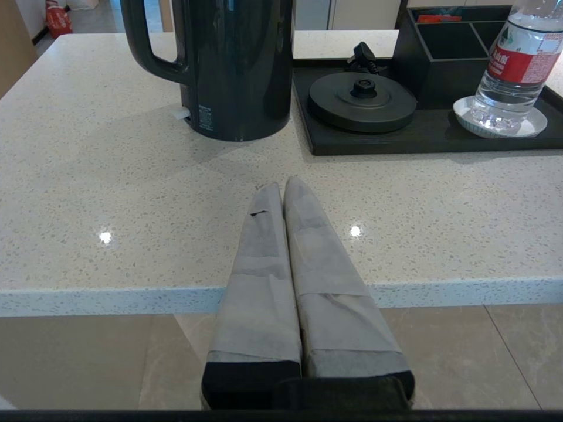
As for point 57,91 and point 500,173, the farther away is point 57,91.
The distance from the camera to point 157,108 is 506 mm.
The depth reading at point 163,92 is 539 mm.
